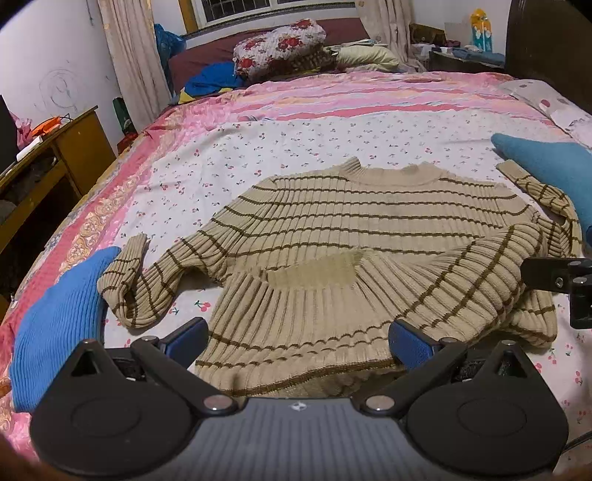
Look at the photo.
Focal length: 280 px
Camera-to-spot at (116, 138) range (metres)? Roughly is fine.
Answer: around 1.78 m
Camera-to-spot at (219, 205) range (metres)? Roughly is fine.
Answer: around 0.39 m
Camera-to-spot at (124, 365) range (metres)? Roughly is fine.
Answer: around 0.08 m
